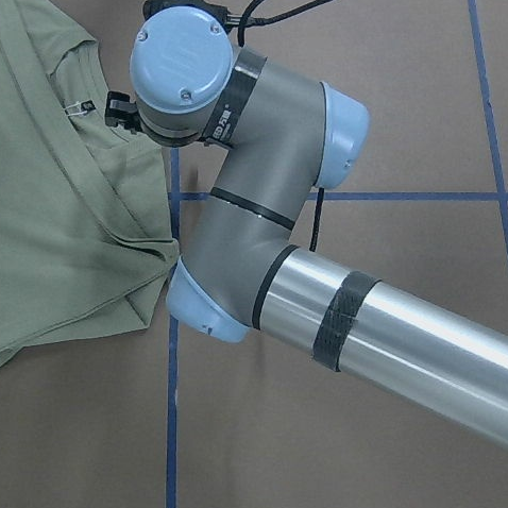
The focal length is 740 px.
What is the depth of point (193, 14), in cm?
55.1
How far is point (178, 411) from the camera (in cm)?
80.3
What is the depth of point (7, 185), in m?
0.893
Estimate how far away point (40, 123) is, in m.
0.923
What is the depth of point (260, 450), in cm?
79.3
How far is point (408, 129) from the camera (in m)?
0.937
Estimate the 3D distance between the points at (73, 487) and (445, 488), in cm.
39.2
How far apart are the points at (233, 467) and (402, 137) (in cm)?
46.2
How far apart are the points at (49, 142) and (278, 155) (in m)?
0.421
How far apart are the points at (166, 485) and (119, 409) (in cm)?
9.5
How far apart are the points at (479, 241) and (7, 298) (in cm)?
55.6
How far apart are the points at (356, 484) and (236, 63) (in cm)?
45.9
